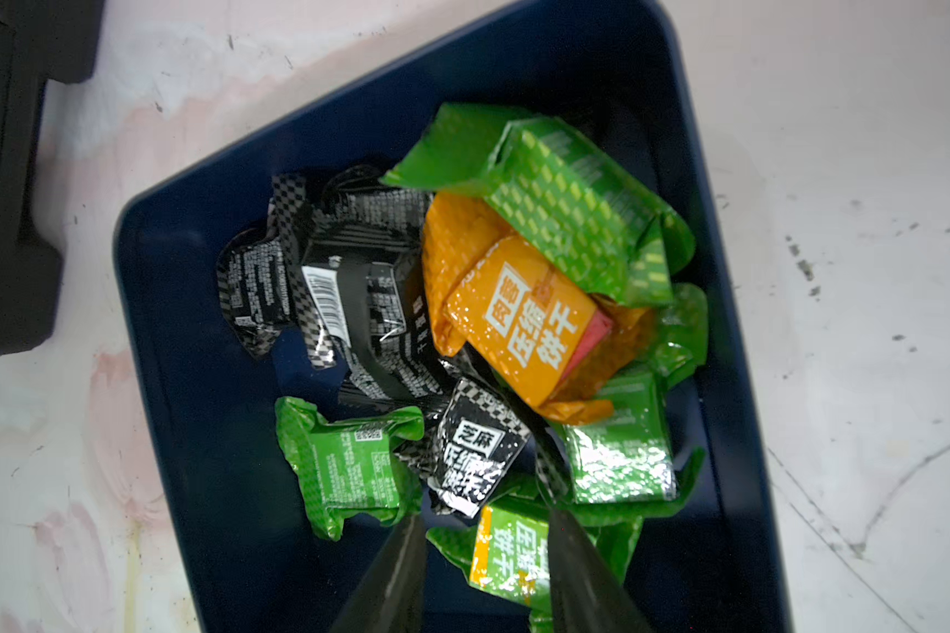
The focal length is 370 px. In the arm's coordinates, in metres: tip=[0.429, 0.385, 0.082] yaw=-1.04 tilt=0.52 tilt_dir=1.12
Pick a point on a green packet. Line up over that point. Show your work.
Green packet: at (511, 556)
Spot straight below the gripper: (521, 463)
Error right in the picture ≈ -0.001 m
Error up in the picture ≈ -0.028 m
Picture right, in the arm's axes = (cos(yaw), sin(yaw)) = (cos(-1.04), sin(-1.04)) = (0.506, -0.862)
Picture up, in the arm's axes = (-sin(yaw), cos(yaw)) = (0.862, 0.506)
Move = error right × picture right + error up × picture up = -0.001 × (0.506, -0.862) + (-0.028) × (0.862, 0.506) = (-0.025, -0.013) m
Target = tip + move = (0.429, 0.385) + (-0.025, -0.013) = (0.404, 0.372) m
Distance to move = √((-0.025)² + (-0.013)²) = 0.028 m
Lined up already (within 0.02 m)? 0.028 ≥ 0.02, so no
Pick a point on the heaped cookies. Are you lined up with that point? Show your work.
Heaped cookies: at (519, 319)
Spot straight below the gripper: (521, 463)
Error right in the picture ≈ 0.006 m
Error up in the picture ≈ 0.051 m
Picture right, in the arm's axes = (cos(yaw), sin(yaw)) = (cos(-1.04), sin(-1.04)) = (0.506, -0.862)
Picture up, in the arm's axes = (-sin(yaw), cos(yaw)) = (0.862, 0.506)
Move = error right × picture right + error up × picture up = 0.006 × (0.506, -0.862) + 0.051 × (0.862, 0.506) = (0.047, 0.021) m
Target = tip + move = (0.429, 0.385) + (0.047, 0.021) = (0.476, 0.406) m
Distance to move = √(0.047² + 0.021²) = 0.051 m
Lined up (within 0.02 m)? 0.051 ≥ 0.02, so no
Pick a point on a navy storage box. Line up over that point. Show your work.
Navy storage box: at (188, 400)
Spot straight below the gripper: (521, 463)
Error right in the picture ≈ -0.124 m
Error up in the picture ≈ 0.020 m
Picture right, in the arm's axes = (cos(yaw), sin(yaw)) = (cos(-1.04), sin(-1.04)) = (0.506, -0.862)
Picture up, in the arm's axes = (-sin(yaw), cos(yaw)) = (0.862, 0.506)
Move = error right × picture right + error up × picture up = -0.124 × (0.506, -0.862) + 0.020 × (0.862, 0.506) = (-0.046, 0.117) m
Target = tip + move = (0.429, 0.385) + (-0.046, 0.117) = (0.383, 0.502) m
Distance to move = √((-0.046)² + 0.117²) = 0.126 m
Lined up already (within 0.02 m)? 0.126 ≥ 0.02, so no
